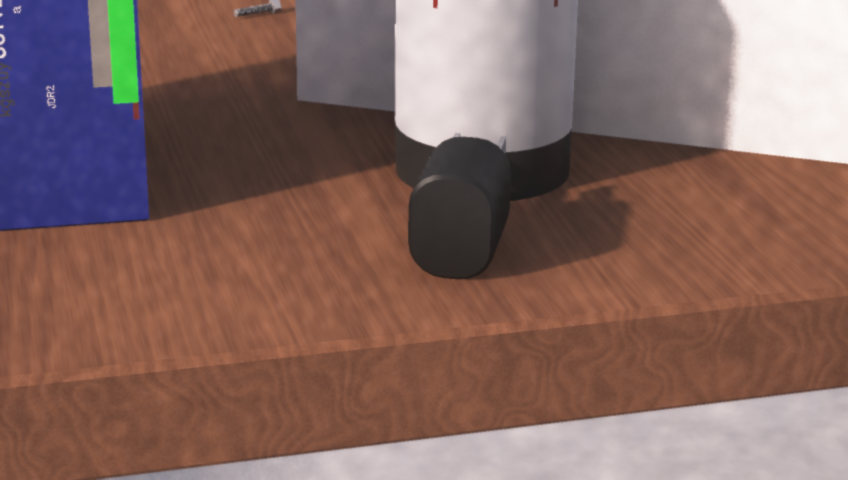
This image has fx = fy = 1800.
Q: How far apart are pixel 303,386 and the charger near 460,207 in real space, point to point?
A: 6.2 centimetres.
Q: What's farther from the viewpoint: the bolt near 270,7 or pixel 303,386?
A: The bolt near 270,7.
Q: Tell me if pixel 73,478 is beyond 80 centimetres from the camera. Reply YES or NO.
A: NO.
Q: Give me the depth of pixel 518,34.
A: 49.0 centimetres.
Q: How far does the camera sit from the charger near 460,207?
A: 45.2 centimetres.
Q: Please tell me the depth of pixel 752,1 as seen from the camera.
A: 53.0 centimetres.
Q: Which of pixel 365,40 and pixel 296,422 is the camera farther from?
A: Pixel 365,40.
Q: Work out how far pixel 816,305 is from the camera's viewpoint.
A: 45.9 centimetres.
